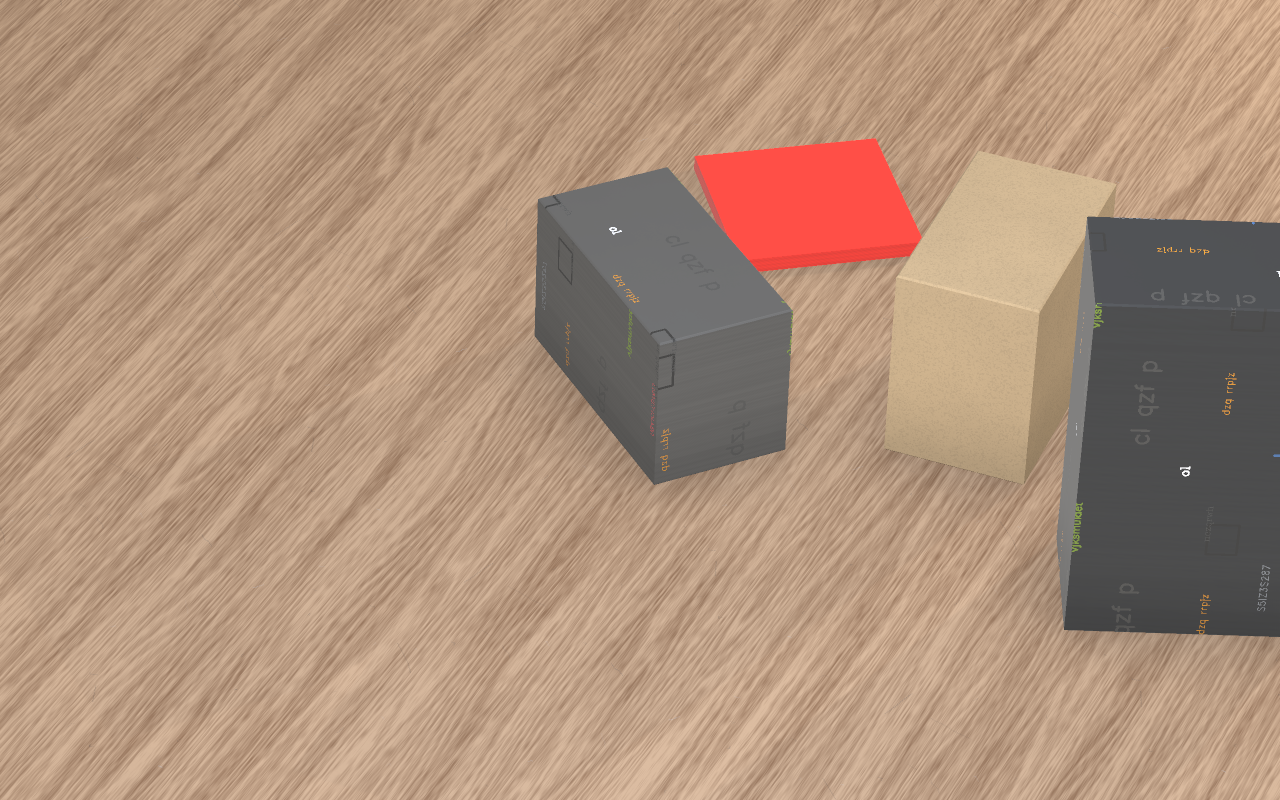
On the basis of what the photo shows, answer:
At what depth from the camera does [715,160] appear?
2.592 meters

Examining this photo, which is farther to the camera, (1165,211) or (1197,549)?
(1165,211)

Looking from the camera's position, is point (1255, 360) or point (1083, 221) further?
point (1083, 221)

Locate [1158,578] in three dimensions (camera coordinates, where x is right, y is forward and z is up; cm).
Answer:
(21.9, 230.2, -7.5)

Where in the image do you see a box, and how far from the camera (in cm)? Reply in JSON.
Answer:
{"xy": [991, 318], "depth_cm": 235.9}

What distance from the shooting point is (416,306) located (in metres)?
2.499

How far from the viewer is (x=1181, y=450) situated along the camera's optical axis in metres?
2.262

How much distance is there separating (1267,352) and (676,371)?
274mm

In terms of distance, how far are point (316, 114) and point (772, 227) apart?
0.785 feet

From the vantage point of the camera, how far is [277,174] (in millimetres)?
2584

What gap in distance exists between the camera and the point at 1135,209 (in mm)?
2582

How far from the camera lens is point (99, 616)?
7.570 feet

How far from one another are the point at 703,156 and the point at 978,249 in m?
0.246

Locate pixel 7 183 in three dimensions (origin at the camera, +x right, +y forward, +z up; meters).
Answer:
(-0.299, 2.571, 0.102)

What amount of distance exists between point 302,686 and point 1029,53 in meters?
0.609

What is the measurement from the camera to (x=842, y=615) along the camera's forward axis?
2.324 meters

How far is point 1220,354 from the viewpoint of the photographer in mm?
2233

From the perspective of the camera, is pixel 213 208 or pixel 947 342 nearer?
pixel 947 342
